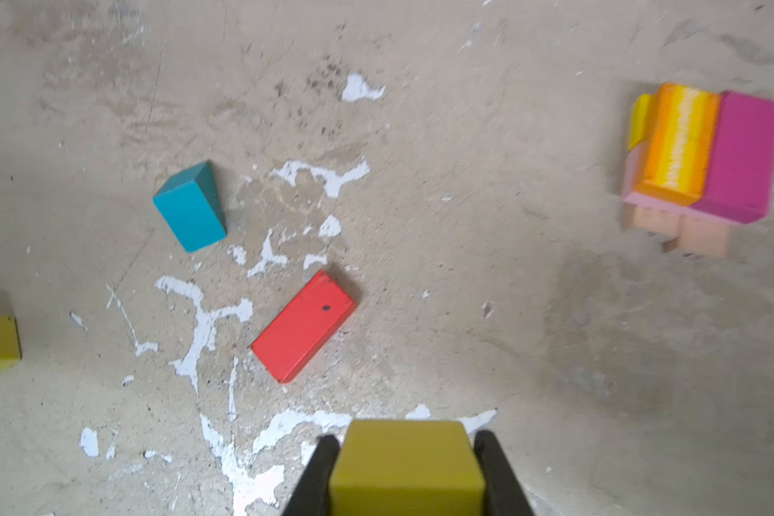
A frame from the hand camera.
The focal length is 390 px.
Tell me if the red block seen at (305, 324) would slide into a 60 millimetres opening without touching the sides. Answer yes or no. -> Yes.
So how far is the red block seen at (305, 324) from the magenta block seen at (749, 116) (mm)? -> Approx. 259 millimetres.
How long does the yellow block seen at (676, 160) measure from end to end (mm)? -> Approx. 59 millimetres.
